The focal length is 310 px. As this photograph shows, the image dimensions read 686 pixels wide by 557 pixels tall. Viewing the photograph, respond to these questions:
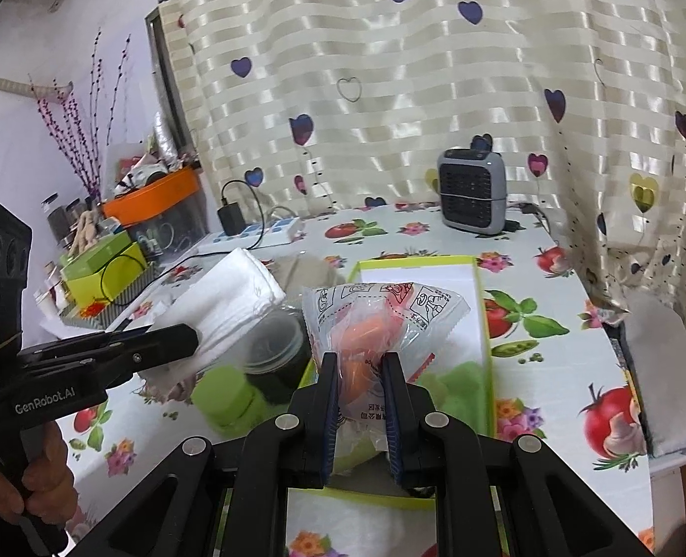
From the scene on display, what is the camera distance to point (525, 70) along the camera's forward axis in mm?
391

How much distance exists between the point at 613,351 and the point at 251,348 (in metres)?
0.342

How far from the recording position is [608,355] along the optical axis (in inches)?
7.74

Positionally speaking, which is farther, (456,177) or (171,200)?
(171,200)

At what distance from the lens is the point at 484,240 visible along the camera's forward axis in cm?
44.1

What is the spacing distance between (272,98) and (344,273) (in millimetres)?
422

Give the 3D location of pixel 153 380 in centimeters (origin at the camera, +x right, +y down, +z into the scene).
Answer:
(-11.6, 6.0, 15.2)

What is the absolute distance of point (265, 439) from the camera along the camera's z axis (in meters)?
0.070

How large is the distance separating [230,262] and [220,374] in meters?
0.113

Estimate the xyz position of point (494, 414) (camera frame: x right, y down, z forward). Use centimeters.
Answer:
(10.2, 9.2, 17.3)

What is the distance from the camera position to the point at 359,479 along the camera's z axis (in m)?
0.187

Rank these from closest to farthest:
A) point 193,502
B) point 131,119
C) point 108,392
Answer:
point 193,502
point 108,392
point 131,119

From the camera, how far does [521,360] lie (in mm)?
239

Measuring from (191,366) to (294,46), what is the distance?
0.589m

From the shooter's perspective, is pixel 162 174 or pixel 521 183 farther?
pixel 162 174

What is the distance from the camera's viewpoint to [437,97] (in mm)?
477

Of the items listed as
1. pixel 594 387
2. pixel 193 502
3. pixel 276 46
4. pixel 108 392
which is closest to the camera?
pixel 193 502

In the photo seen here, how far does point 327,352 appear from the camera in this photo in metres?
0.115

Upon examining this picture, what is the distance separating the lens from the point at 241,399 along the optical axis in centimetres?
21.6

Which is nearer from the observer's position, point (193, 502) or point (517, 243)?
point (193, 502)

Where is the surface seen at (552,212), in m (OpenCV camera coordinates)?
(0.434, -0.142, 0.516)

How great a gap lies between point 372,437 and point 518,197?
1.970ft

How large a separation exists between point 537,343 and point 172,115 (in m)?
0.965
